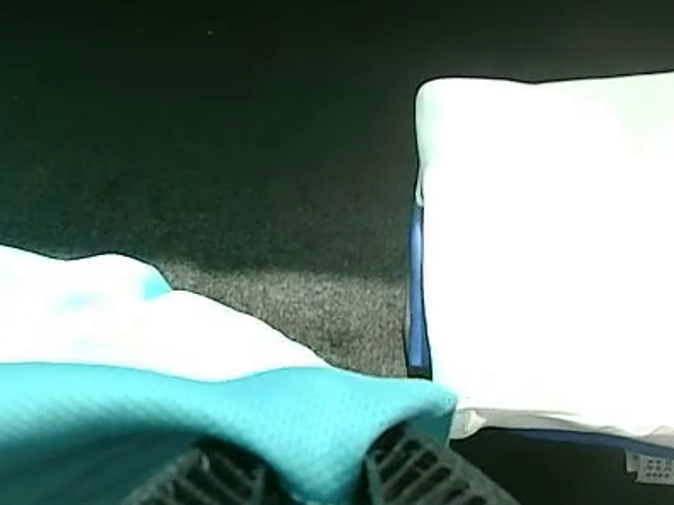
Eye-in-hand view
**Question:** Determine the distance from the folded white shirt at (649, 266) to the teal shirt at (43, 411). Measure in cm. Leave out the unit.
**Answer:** 20.2

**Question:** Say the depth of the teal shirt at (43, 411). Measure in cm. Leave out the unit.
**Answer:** 12.4

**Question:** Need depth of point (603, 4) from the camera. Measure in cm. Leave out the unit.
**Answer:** 39.3

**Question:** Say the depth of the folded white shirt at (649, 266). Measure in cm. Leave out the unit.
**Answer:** 25.6

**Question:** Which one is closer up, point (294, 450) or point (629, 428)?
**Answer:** point (294, 450)

